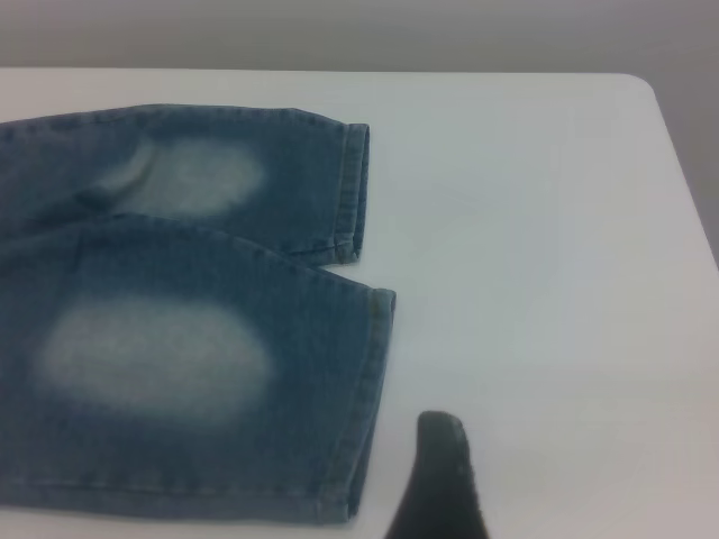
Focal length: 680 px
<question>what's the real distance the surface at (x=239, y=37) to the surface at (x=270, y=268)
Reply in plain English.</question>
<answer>roughly 381 millimetres</answer>
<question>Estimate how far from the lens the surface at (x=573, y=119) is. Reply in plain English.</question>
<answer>699 millimetres, roughly.</answer>
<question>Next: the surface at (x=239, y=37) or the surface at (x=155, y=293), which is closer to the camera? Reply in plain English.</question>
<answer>The surface at (x=155, y=293) sits closer.</answer>
